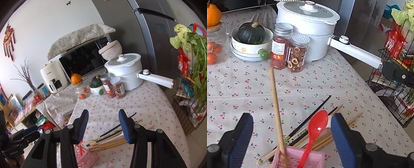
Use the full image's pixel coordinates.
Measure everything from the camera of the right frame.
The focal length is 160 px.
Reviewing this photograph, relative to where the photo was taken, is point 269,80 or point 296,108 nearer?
point 296,108

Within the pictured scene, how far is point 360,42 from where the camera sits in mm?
1135

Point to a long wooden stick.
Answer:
(276, 109)

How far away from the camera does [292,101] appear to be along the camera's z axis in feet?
1.46

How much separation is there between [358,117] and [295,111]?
0.18 meters

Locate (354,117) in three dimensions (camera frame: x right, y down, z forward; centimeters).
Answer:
(12.8, 9.6, 45.2)

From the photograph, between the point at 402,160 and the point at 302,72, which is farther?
the point at 302,72

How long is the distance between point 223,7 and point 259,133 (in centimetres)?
49.5

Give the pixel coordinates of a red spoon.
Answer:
(316,124)

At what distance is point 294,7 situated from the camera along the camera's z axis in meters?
0.53

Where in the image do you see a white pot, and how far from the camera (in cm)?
[308, 26], 48.7 cm

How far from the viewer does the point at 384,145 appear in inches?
15.12

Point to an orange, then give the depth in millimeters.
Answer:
[210,58], 449 millimeters

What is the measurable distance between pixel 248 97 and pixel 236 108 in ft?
0.16

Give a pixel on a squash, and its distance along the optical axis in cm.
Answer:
(251,42), 49.4 cm

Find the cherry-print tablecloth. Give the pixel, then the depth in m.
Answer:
[235, 94], 0.406 m

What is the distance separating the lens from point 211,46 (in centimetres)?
45.3

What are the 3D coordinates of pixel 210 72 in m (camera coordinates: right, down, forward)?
(-0.311, -0.033, 0.434)

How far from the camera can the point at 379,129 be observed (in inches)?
16.95

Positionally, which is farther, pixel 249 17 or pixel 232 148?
pixel 249 17

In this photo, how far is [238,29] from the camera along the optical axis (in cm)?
50.8

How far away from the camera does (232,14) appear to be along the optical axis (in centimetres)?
59.4

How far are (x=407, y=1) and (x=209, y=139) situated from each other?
0.72 m
